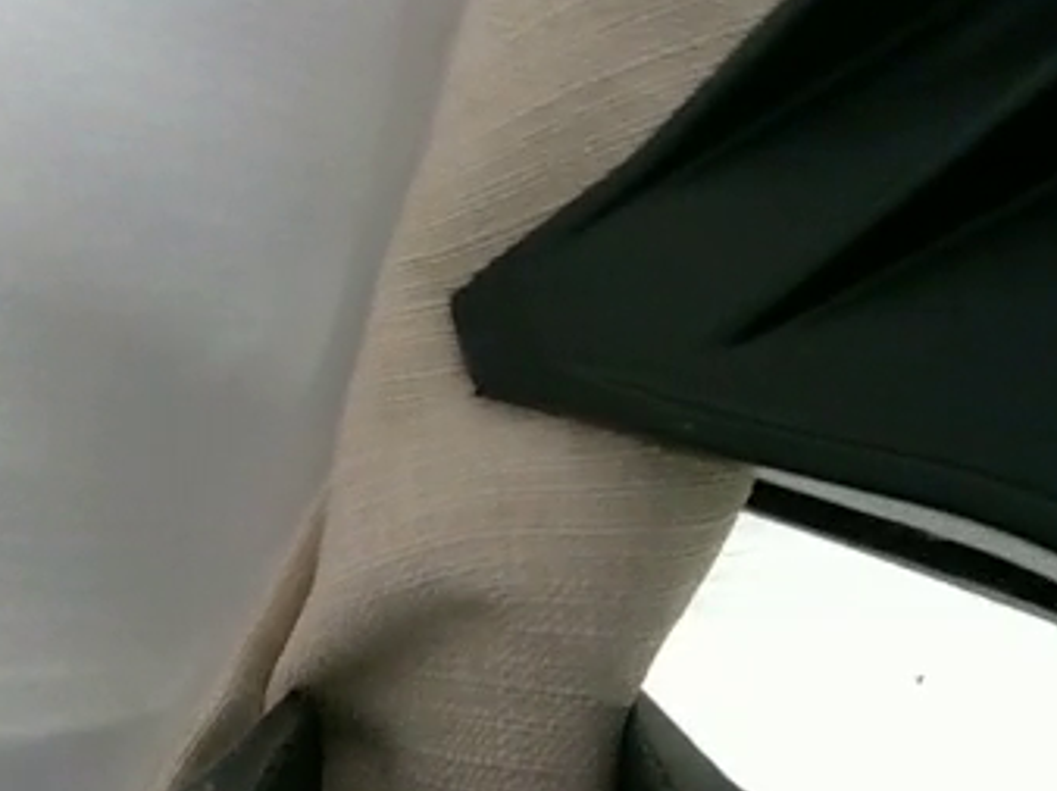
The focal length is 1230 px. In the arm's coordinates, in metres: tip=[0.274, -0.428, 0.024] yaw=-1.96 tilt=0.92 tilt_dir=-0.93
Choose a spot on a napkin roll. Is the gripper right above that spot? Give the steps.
Napkin roll: pixel (464, 748)
Spot straight below the gripper: (450, 715)
Error right in the picture ≈ -0.006 m
Error up in the picture ≈ 0.000 m
Picture right, in the arm's axes = (cos(yaw), sin(yaw)) = (cos(-1.96), sin(-1.96)) = (-0.379, -0.925)
Picture up, in the arm's axes = (-sin(yaw), cos(yaw)) = (0.925, -0.379)
Move = error right × picture right + error up × picture up = -0.006 × (-0.379, -0.925) + 0.000 × (0.925, -0.379) = (0.002, 0.006) m
New position = tip + move = (0.274, -0.428) + (0.002, 0.006) = (0.276, -0.422) m
Distance to move = √(0.002² + 0.006²) = 0.006 m
Lined up (within 0.02 m)? 0.006 < 0.02, so yes
